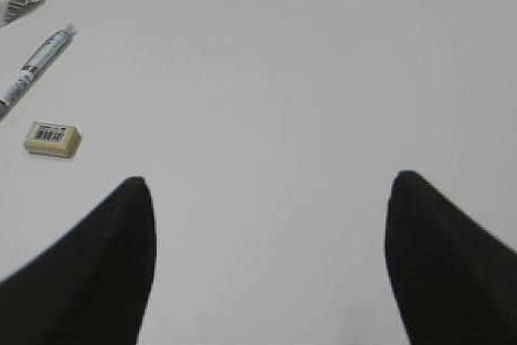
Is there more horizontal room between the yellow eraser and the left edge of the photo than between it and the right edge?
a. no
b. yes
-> a. no
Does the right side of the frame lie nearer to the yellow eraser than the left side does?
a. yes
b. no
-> b. no
